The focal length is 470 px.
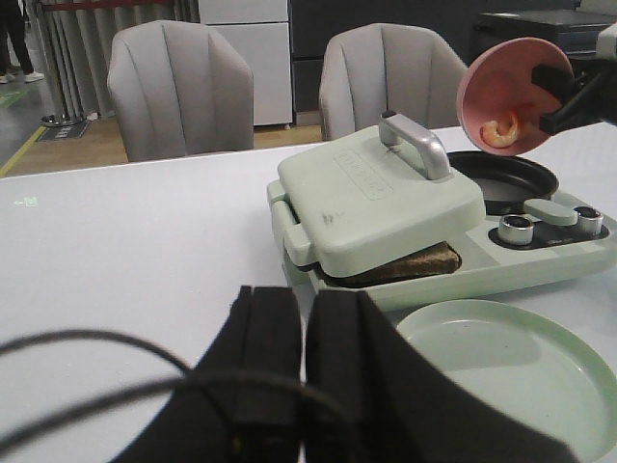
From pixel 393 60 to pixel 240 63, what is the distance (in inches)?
21.53

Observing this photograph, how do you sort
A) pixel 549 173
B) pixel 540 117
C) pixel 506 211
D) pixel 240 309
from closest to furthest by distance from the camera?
pixel 240 309
pixel 540 117
pixel 506 211
pixel 549 173

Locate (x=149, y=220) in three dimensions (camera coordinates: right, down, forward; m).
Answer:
(-0.233, 0.015, 0.694)

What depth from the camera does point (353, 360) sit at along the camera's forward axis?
0.09 metres

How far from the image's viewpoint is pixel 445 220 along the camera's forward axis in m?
0.43

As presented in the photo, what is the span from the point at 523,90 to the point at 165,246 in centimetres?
48.1

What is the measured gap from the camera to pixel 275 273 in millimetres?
567

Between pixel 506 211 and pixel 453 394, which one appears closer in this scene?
pixel 453 394

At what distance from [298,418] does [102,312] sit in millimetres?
496

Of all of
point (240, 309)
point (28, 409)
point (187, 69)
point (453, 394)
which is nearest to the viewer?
point (453, 394)

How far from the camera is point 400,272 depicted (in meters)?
0.44

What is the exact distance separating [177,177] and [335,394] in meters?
0.80

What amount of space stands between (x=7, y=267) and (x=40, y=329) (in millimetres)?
152

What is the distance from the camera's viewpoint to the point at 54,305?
524mm

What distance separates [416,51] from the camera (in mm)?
1432

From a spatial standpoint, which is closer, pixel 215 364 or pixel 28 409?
pixel 215 364

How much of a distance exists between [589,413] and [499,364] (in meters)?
0.07

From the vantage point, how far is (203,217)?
0.70 metres

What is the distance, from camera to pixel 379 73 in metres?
1.45

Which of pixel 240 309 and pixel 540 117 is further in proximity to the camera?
pixel 540 117

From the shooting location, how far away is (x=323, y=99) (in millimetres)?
1336

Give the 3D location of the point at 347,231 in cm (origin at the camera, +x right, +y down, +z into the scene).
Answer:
(3.5, 2.0, 43.5)

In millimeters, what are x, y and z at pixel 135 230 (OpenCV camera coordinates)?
(-245, 28, 669)
